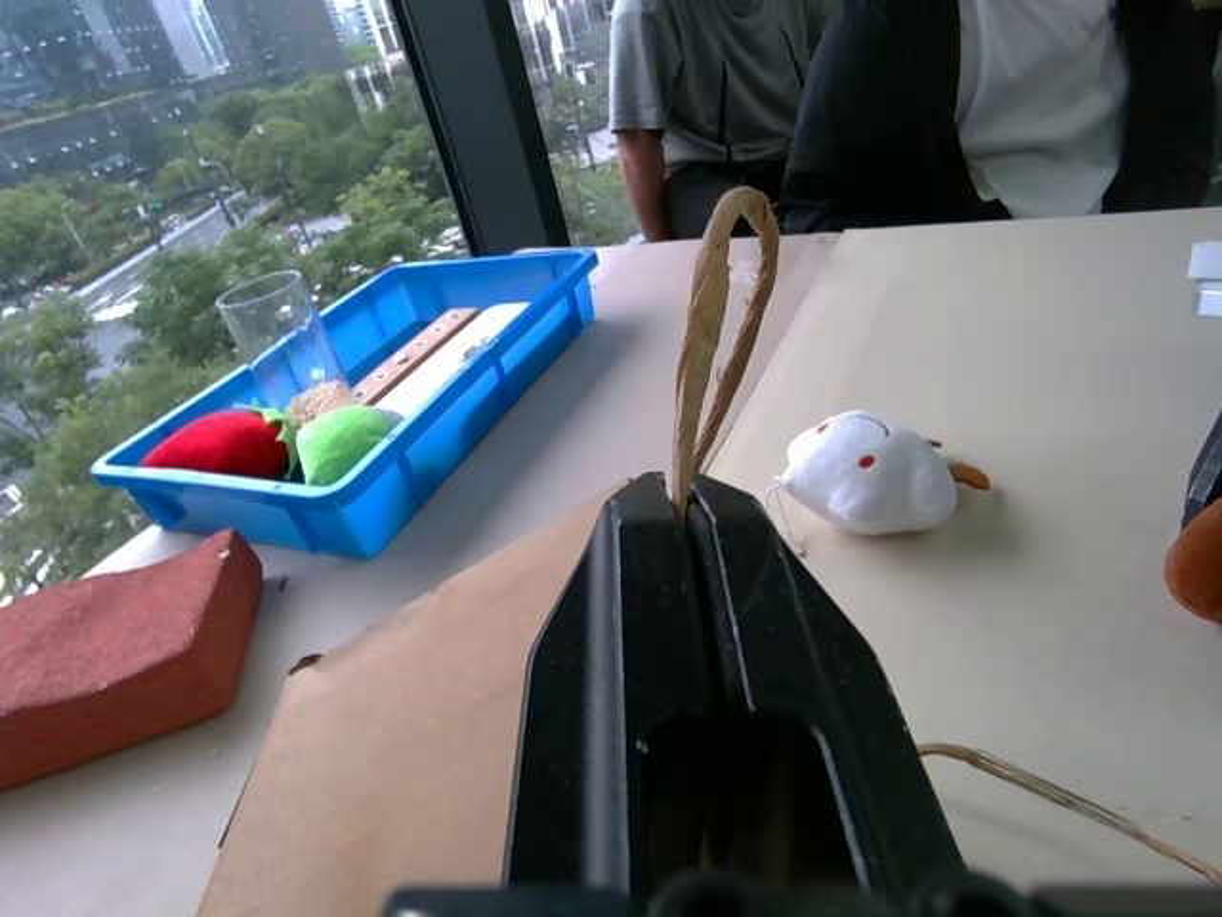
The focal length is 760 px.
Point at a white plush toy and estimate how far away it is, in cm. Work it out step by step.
Location: (871, 476)
Edge pixels: (794, 439), (949, 514)
Size in pixels = sqrt((949 - 794)^2 + (514 - 439)^2) = 172 px
True size: about 7.8 cm
Distance = focal length * true size / size in pixels = 760 * 7.8 / 172 = 34.5 cm
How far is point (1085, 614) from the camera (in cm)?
29.9
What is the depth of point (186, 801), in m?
0.33
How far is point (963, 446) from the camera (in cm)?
40.3
